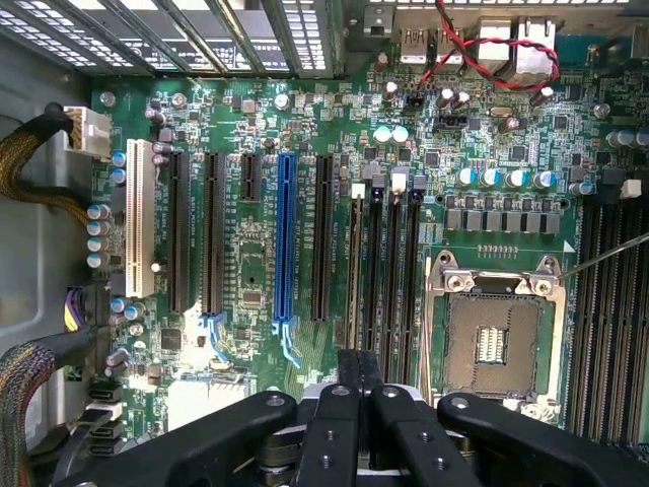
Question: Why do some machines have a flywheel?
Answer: A flywheel stores rotational energy and helps keep a machine's speed steady.

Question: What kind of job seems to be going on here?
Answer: It looks like a robot gripper is being positioned over an open computer, perhaps to assemble or take apart its components.

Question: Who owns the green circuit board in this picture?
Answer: The photo doesn't show who owns the board, so I can't tell.

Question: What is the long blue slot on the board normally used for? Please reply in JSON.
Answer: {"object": "long blue slot", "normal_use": "plugging in an expansion card"}

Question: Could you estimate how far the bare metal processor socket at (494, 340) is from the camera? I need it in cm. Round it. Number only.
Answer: 22

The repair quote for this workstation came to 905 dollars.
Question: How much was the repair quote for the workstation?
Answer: The repair quote was 905 dollars.

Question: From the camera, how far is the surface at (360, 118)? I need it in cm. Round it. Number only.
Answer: 22

